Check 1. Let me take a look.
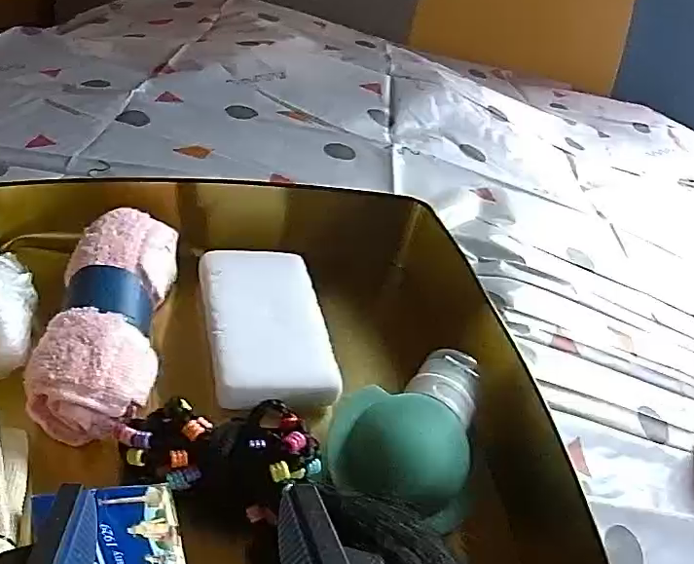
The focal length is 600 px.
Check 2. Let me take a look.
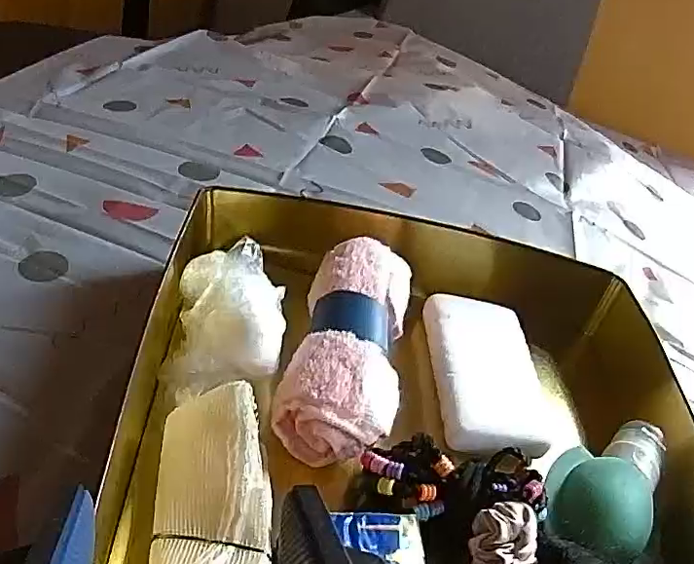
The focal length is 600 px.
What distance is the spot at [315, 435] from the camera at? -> ~0.248 m
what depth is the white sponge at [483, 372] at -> ~0.297 m
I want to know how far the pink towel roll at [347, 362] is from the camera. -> ~0.254 m
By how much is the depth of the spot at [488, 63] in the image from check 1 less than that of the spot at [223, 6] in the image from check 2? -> 0.428 m
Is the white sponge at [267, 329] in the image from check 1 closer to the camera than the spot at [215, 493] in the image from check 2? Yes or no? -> no
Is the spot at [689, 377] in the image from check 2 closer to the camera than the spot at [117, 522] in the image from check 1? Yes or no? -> no
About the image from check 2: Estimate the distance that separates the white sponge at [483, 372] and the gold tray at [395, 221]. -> ~0.101 m
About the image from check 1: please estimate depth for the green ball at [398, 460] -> ~0.233 m
